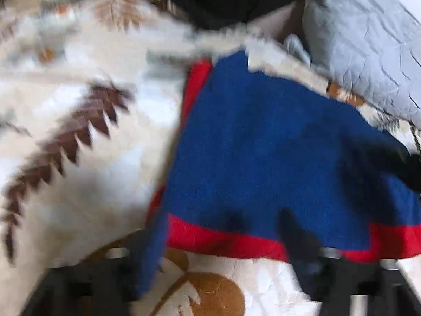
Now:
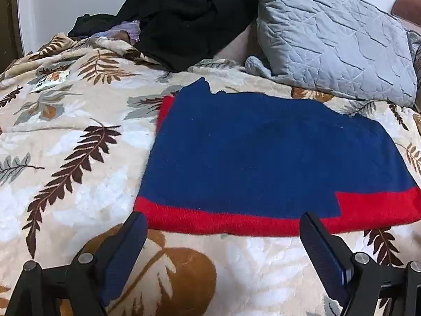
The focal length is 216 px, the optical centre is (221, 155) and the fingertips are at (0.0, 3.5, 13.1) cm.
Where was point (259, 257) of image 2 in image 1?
[289, 286]
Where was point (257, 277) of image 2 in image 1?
[284, 308]
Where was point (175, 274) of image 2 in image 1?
[200, 306]
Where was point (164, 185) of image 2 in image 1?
[189, 187]
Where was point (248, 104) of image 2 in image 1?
[287, 95]
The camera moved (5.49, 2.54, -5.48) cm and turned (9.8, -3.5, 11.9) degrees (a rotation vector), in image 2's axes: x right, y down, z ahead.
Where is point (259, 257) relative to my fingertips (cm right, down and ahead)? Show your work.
In image 1: (289, 286)
Lens distortion: too large to triangulate
Estimated depth ≈ 18.5 cm
Right of the camera ≈ 3.6 cm
Down from the camera ≈ 9.5 cm
From the fingertips = (right, down, depth) − fingertips = (3.6, 9.5, 18.5) − (0.0, 3.5, 13.1) = (3.6, 6.0, 5.4) cm
Would the fingertips close on that exact spot? no
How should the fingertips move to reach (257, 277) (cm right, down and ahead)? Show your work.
In image 1: (284, 308)
Lens distortion: too large to triangulate
Estimated depth ≈ 16.8 cm
Right of the camera ≈ 3.1 cm
Down from the camera ≈ 10.8 cm
From the fingertips = (right, down, depth) − fingertips = (3.1, 10.8, 16.8) − (0.0, 3.5, 13.1) = (3.1, 7.3, 3.7) cm
Would the fingertips close on that exact spot? no
